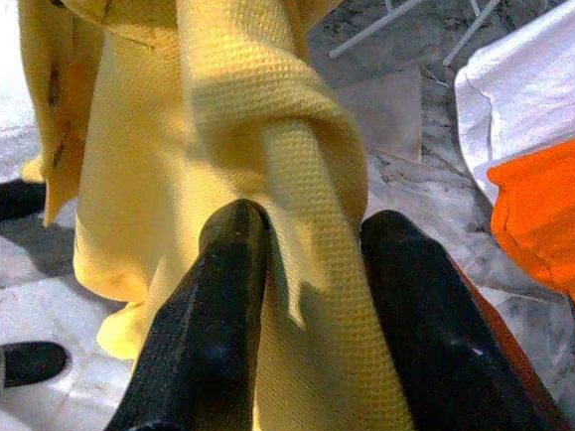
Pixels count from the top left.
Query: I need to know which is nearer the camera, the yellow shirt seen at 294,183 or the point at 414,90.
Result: the yellow shirt seen at 294,183
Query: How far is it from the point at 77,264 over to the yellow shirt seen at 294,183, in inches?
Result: around 6.1 in
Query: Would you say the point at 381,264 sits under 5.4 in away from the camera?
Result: yes
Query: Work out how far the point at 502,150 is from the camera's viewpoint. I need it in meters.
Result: around 0.785 m
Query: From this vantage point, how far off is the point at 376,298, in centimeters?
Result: around 6.8 cm
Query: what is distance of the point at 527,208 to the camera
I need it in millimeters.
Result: around 719 mm
